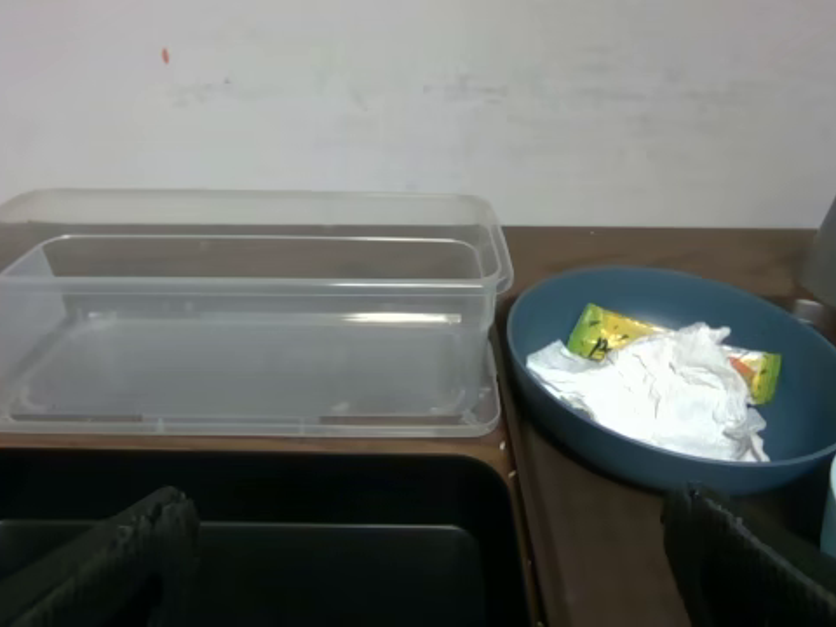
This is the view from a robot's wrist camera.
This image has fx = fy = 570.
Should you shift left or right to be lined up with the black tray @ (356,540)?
Left, judging by the image.
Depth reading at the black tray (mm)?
Approximately 277 mm.
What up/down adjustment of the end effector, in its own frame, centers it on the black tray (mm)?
149 mm down.
